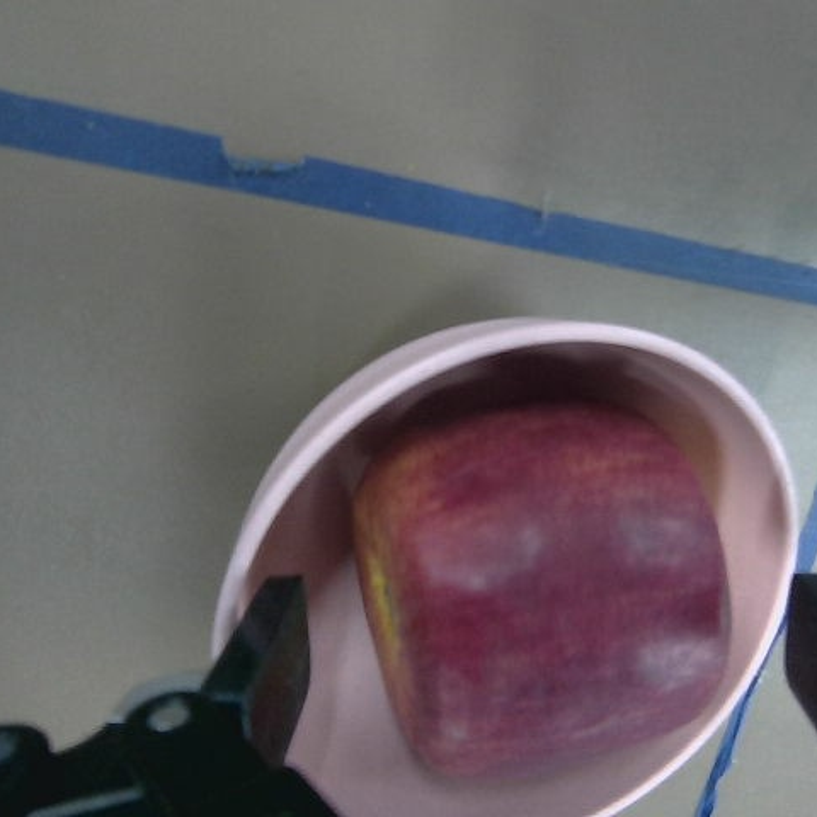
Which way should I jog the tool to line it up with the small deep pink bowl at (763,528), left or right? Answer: Right
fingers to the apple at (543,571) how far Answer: 2cm
